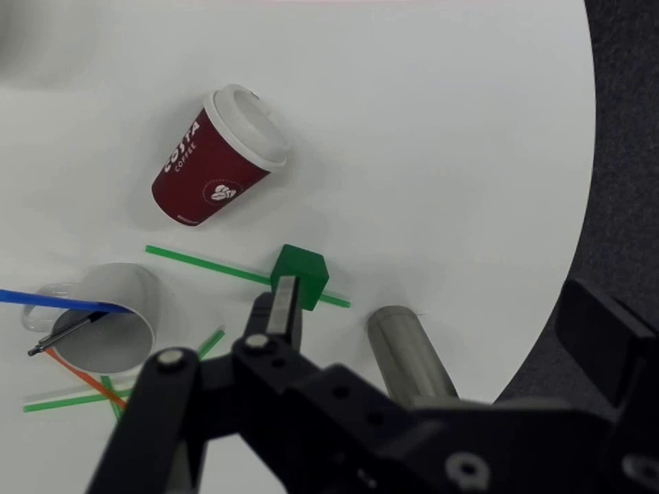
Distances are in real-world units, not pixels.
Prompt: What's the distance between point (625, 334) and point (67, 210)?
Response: 499 mm

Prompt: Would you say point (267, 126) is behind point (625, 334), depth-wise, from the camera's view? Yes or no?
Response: Yes

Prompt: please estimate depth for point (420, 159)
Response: 519 mm

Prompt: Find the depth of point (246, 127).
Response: 395 mm

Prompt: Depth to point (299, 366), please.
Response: 107 mm

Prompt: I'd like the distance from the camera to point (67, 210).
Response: 481 mm

